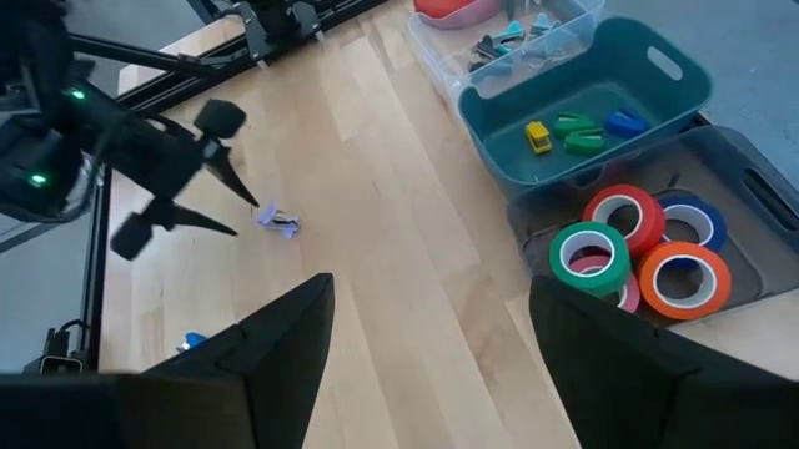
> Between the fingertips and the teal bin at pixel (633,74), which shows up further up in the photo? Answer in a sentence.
The teal bin at pixel (633,74) is further up in the photo.
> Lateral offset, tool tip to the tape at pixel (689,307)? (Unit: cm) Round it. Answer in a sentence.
To line the gripper up with the tape at pixel (689,307), it needs to move 22 cm right.
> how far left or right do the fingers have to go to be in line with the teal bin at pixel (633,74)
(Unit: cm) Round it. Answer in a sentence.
Relative to the jaws, the side-to-side position of the teal bin at pixel (633,74) is 24 cm right.
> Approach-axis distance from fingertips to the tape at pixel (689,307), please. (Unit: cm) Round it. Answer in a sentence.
The along-axis distance from the fingertips to the tape at pixel (689,307) works out to 18 cm.
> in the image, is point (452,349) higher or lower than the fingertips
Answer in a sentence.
Point (452,349) is lower in the image.
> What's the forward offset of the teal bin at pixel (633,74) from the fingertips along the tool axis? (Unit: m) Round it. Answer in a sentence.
Ignoring sideways offset, the teal bin at pixel (633,74) is ahead of the fingertips along the gripper's pointing direction by 0.37 m.
